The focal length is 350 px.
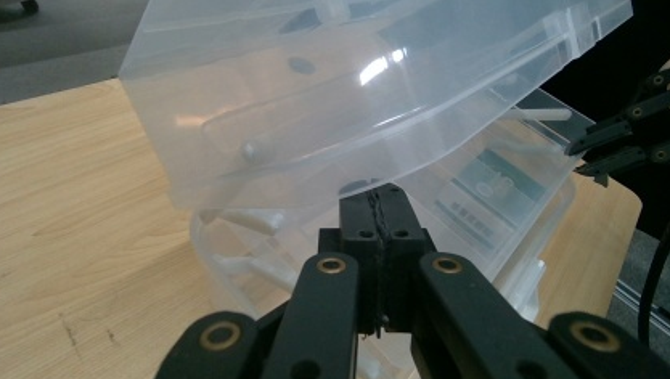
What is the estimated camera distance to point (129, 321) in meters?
0.268

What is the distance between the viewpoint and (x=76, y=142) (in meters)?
0.366

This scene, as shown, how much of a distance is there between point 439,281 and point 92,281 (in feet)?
1.015

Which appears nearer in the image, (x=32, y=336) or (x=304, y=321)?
(x=304, y=321)

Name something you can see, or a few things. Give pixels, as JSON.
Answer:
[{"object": "raised lid", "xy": [370, 85]}]

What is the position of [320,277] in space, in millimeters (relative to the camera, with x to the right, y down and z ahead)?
(-3, 18, 70)

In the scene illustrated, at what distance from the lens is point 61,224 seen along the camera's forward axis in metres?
0.305

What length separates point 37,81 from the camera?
3.945 feet

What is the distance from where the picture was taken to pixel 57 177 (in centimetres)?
33.4

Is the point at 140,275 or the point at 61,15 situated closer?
the point at 140,275

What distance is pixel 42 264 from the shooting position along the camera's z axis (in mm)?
280

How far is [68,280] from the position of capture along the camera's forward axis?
27.7cm

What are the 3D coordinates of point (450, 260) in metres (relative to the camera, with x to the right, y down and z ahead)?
(0.025, 0.015, 0.075)

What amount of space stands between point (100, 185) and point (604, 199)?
642 millimetres

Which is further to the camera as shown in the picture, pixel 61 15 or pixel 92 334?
pixel 61 15

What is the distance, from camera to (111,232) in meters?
0.311

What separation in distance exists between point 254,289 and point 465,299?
26.7cm

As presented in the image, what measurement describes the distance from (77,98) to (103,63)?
1.174m
